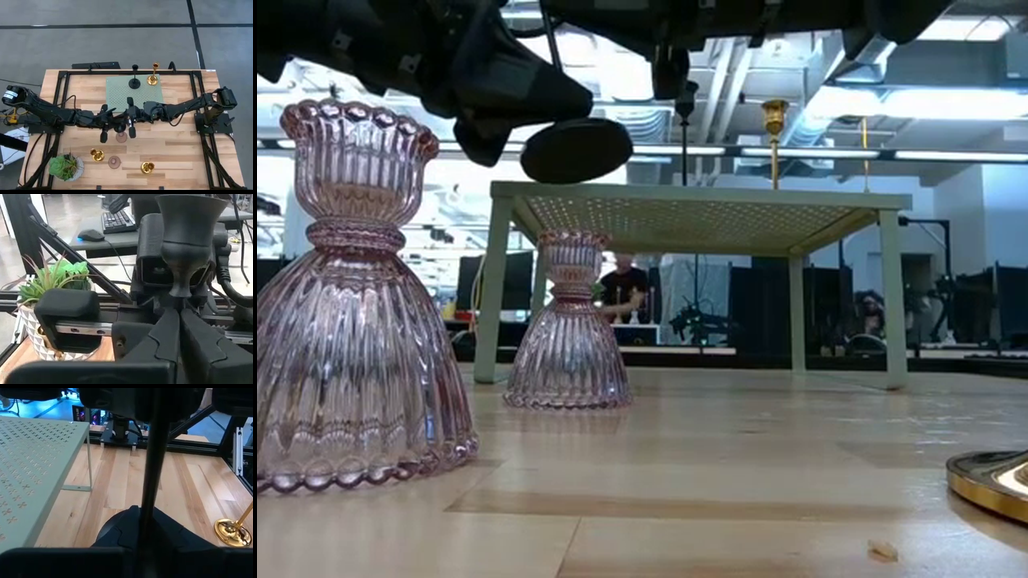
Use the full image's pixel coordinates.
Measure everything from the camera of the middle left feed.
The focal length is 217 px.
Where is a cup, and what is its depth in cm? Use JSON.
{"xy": [177, 293], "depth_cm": 11.4}
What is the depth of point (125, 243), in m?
0.867
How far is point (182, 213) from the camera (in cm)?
10.1
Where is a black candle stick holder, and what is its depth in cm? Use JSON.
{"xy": [187, 220], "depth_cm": 10.2}
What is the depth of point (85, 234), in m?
0.854
